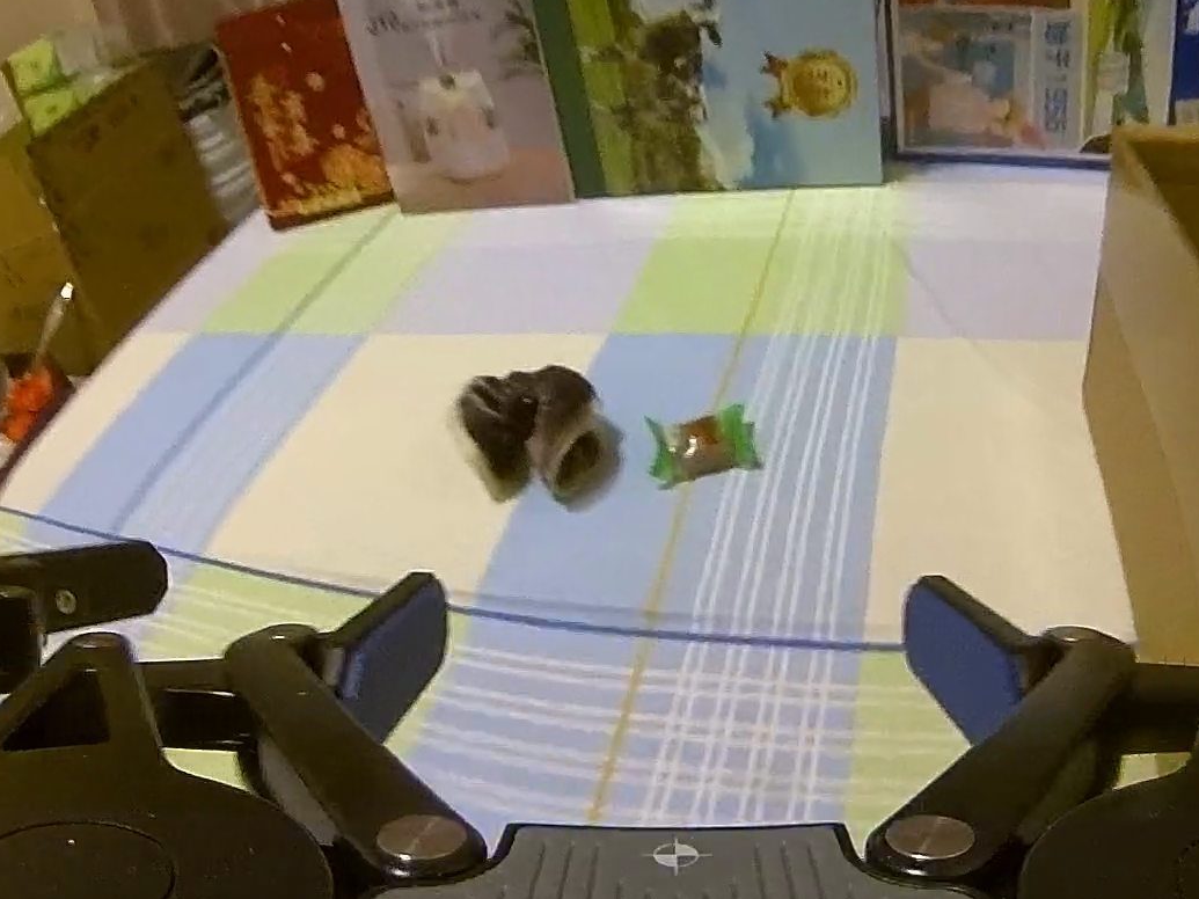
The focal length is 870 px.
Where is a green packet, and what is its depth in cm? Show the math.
Pixel: (711, 444)
Edge pixels: (655, 454), (754, 436)
Size in pixels = √((754 - 655)² + (454 - 436)²) = 101 px
True size ≈ 4.1 cm
Depth = focal length × true size / size in pixels = 870 × 4.1 / 101 = 35.3 cm
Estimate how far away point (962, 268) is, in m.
0.439
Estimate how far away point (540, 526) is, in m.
0.342
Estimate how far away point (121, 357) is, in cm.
50.2
